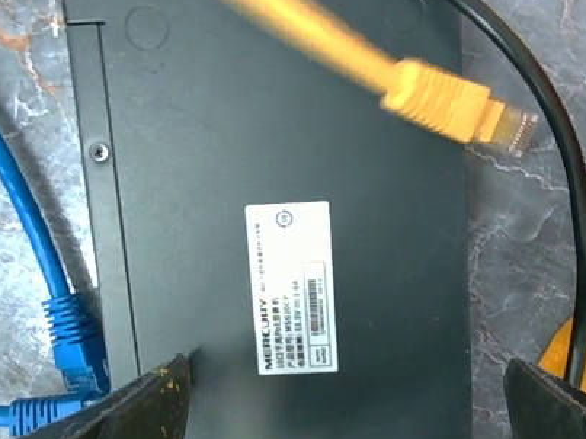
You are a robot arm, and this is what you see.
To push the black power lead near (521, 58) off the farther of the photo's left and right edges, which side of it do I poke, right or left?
Right.
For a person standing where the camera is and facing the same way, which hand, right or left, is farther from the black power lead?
Left.
